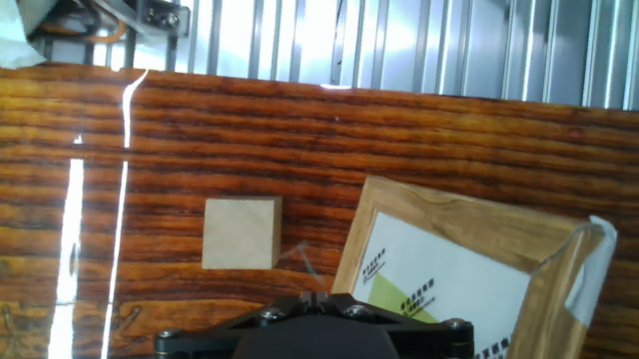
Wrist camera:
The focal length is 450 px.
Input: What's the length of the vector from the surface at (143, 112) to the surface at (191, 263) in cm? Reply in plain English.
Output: It's about 15.2 centimeters.
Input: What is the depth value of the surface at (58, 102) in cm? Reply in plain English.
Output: Estimated at 42.8 centimeters.
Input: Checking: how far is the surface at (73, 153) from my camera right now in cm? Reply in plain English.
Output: Estimated at 43.0 centimeters.
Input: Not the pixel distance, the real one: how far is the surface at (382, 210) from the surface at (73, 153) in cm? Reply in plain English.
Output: It's about 29.6 centimeters.
